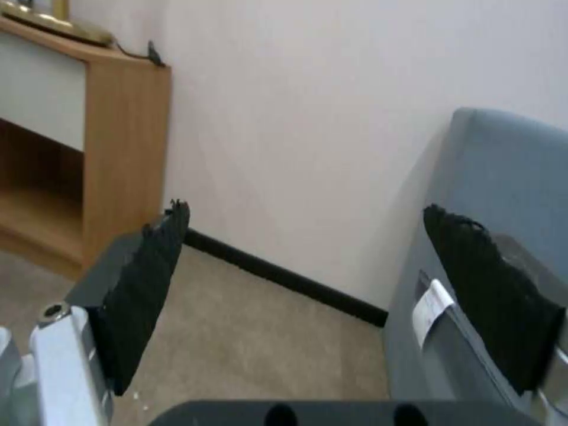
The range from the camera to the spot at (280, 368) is 73.2 centimetres.
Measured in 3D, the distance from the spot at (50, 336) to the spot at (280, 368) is 72.0 centimetres.
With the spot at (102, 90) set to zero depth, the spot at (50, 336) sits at -59.7 centimetres.
